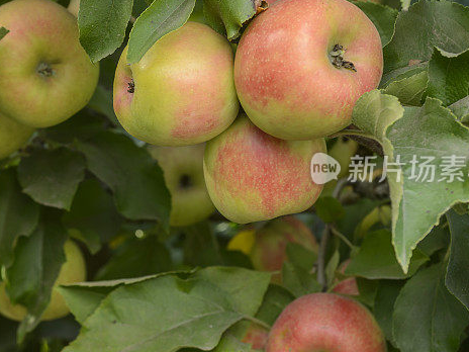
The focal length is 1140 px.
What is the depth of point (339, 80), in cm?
47.9
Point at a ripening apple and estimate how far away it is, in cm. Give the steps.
Position in the image: (306, 65)
Opposite edges: (251, 119), (362, 11)
Size in pixels = √((362 − 251)² + (119 − 11)²) = 155 px
Actual size ≈ 6.6 cm
Distance from the camera = focal length × actual size / size in pixels = 1140 × 6.6 / 155 = 48.5 cm
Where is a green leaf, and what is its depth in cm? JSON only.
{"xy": [159, 328], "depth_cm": 57.5}
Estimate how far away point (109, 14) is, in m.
0.510
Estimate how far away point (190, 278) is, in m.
0.594
